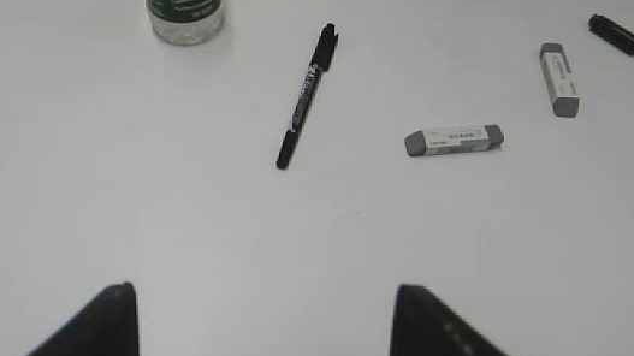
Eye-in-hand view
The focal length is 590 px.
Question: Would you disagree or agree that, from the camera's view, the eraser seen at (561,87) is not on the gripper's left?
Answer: agree

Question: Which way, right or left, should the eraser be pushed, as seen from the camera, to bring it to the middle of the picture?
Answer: left

